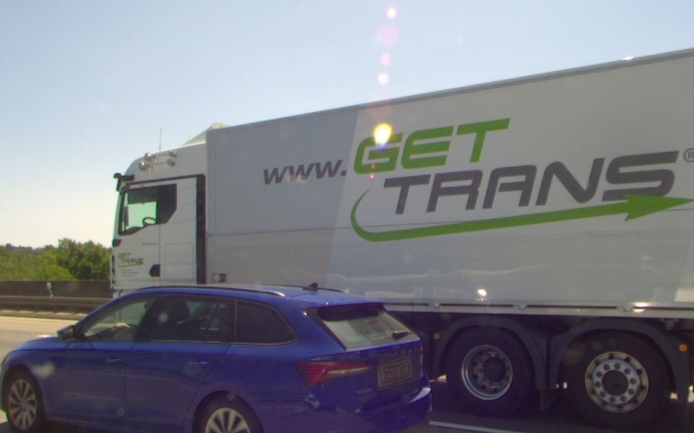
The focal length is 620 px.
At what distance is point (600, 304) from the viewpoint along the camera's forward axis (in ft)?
20.3

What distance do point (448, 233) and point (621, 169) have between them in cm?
193

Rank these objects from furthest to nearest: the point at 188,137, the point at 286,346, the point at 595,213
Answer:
the point at 188,137
the point at 595,213
the point at 286,346

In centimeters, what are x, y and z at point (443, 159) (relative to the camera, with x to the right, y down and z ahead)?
(113, -63, 727)

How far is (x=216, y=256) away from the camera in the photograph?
29.3ft

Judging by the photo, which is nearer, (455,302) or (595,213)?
(595,213)

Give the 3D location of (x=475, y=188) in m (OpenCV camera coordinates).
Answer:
(1.45, -0.30, 7.03)

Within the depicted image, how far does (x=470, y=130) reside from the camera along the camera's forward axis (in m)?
7.13

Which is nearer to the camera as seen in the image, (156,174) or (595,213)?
(595,213)

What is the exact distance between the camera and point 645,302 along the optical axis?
19.6ft

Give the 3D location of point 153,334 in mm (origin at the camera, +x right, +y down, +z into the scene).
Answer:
(-1691, 998, 5363)

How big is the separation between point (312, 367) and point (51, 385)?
3002 millimetres

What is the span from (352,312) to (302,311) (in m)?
0.38

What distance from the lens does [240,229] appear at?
8753mm

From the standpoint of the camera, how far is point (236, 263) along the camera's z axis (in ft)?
29.1

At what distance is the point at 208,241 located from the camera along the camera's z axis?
357 inches

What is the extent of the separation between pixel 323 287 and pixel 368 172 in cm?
241

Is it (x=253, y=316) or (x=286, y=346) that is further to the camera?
(x=253, y=316)

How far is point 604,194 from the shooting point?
20.6ft

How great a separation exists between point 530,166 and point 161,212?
18.7ft

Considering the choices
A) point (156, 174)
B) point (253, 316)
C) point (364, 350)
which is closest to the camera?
point (364, 350)

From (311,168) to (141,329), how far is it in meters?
3.39

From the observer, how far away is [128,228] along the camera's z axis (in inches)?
397
